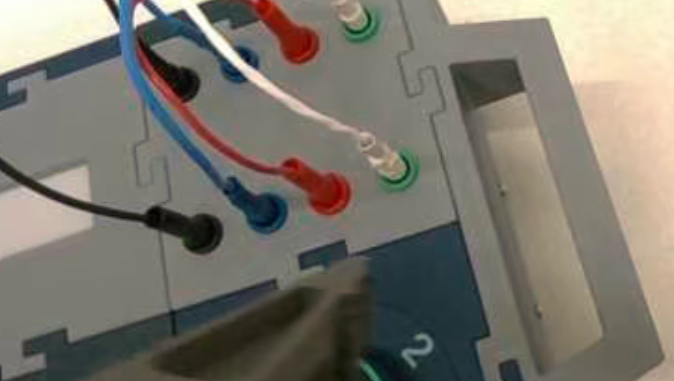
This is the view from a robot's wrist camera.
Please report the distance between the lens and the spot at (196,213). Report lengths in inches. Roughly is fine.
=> 11 in
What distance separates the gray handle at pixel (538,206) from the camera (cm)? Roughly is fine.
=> 30 cm
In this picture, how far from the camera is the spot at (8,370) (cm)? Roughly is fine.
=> 30 cm
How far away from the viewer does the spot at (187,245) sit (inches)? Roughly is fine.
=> 11 in
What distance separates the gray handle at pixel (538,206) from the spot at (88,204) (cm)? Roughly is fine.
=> 16 cm
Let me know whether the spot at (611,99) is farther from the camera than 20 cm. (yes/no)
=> yes
